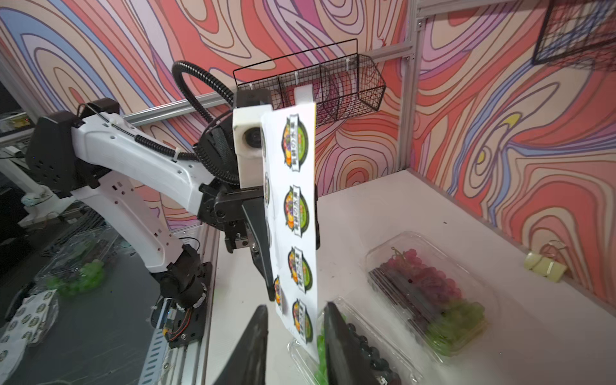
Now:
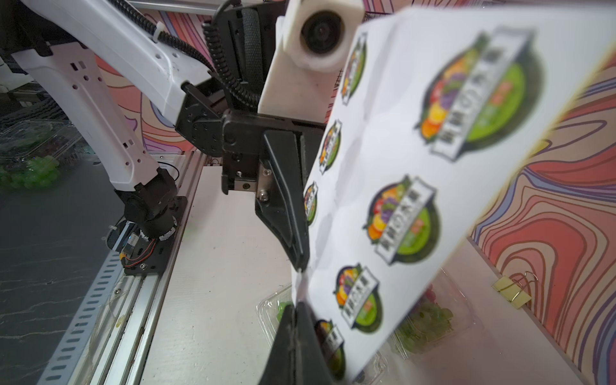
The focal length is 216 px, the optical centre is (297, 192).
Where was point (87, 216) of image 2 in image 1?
[131, 304]
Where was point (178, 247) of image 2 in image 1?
[211, 310]
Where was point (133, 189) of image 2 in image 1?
[165, 269]
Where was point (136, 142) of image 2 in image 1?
[163, 228]
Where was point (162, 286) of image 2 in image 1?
[203, 350]
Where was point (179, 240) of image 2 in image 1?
[211, 303]
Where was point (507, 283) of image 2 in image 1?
[536, 258]
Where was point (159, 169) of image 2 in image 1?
[183, 246]
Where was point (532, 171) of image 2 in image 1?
[516, 143]
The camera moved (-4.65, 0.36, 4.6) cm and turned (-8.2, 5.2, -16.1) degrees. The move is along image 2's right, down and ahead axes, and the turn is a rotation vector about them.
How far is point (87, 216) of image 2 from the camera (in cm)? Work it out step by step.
Same point in image 1: (131, 304)
Lens distortion: small, but non-square pixels can throw off triangulation
Depth ≈ 49.0 cm
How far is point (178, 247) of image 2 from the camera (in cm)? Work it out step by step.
Same point in image 1: (211, 310)
Lens distortion: small, but non-square pixels can throw off triangulation
Depth ≈ 46.8 cm
